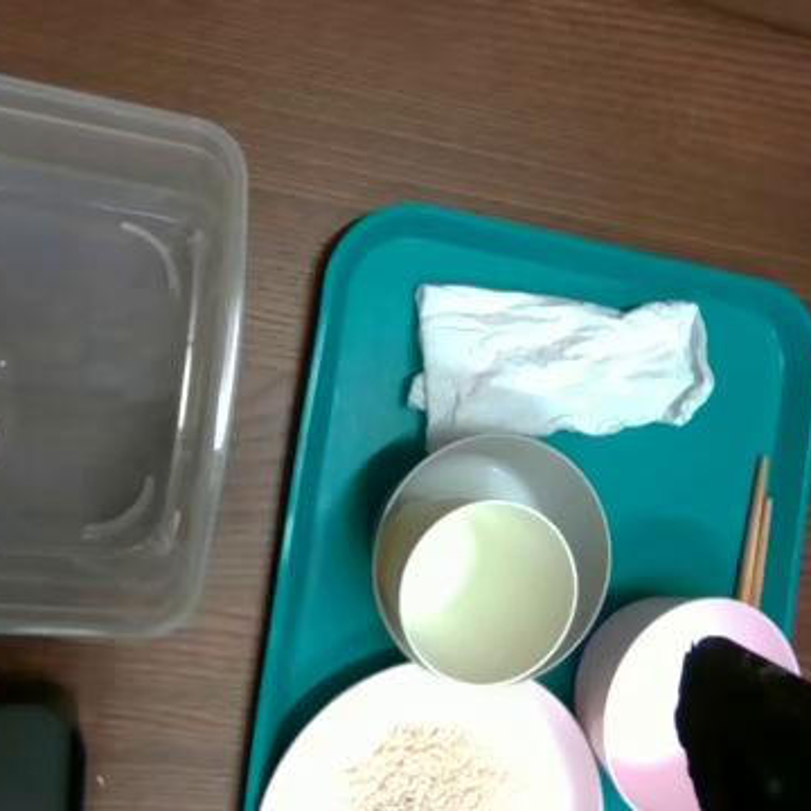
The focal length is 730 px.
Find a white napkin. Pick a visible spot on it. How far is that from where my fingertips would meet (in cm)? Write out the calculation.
Where the fingertips would meet: at (326, 666), depth ~ 9.5 cm
White napkin: at (544, 363), depth ~ 38.6 cm
Ahead = object depth - fingertip depth = 38.6 - 9.5 = 29.1 cm
Right of the fingertips ~ 11.1 cm
Down from the fingertips ~ -5.6 cm
Straight-line distance = sqrt(ahead**2 + right**2 + down**2) = sqrt(29.1**2 + 11.1**2 + (-5.6)**2) = 31.6 cm
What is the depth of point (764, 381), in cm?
43.1
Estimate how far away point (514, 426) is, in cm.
38.2
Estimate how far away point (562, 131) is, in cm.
40.5
